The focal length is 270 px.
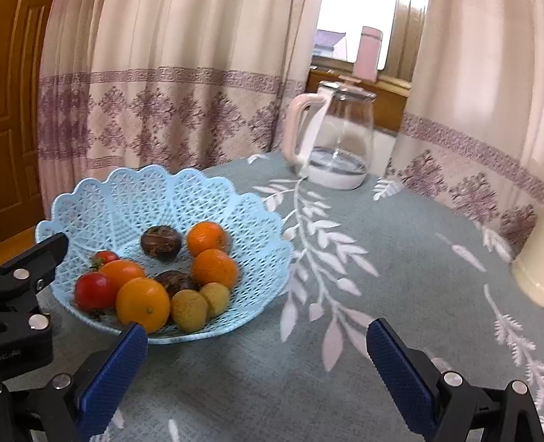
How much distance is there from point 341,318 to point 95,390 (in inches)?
8.44

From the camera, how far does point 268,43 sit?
60.4 centimetres

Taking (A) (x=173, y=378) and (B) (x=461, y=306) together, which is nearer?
(A) (x=173, y=378)

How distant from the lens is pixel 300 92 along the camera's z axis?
0.665 metres

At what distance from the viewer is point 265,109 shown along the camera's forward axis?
68.0cm

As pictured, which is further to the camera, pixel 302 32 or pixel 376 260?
pixel 302 32

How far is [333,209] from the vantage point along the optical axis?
16.27 inches

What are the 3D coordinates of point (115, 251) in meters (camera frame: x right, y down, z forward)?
(-0.152, 0.027, 0.236)

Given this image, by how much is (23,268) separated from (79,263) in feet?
0.421

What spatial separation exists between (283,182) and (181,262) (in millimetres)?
258

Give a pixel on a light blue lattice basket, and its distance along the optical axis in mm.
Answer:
(126, 200), 265 mm

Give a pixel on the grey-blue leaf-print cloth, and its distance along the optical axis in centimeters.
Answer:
[304, 418], 14.5 centimeters

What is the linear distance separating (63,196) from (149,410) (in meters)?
0.194

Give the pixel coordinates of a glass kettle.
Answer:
[342, 137]

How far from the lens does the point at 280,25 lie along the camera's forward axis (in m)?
0.575

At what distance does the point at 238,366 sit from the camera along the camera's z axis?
173 mm

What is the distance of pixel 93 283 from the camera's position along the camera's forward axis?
146 mm

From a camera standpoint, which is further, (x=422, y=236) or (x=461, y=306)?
(x=422, y=236)

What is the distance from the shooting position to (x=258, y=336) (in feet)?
0.658

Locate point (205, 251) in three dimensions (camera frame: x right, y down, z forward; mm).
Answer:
(-56, 25, 224)
